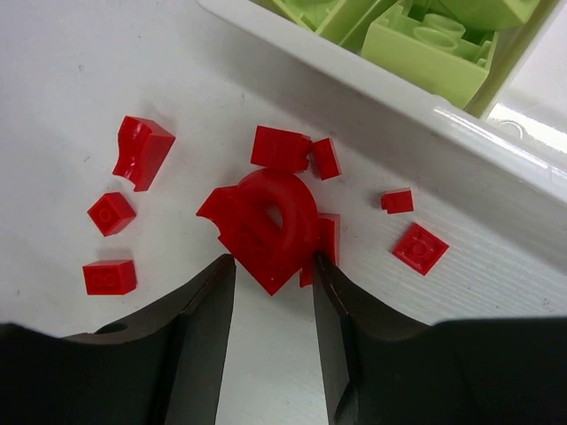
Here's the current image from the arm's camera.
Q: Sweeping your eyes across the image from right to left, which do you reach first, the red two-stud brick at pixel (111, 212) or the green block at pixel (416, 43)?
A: the green block
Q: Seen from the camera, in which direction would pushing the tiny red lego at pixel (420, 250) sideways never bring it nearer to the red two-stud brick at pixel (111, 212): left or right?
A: right
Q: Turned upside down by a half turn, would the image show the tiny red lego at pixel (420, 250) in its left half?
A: yes
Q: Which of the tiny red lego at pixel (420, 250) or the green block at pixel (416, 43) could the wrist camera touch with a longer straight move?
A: the tiny red lego
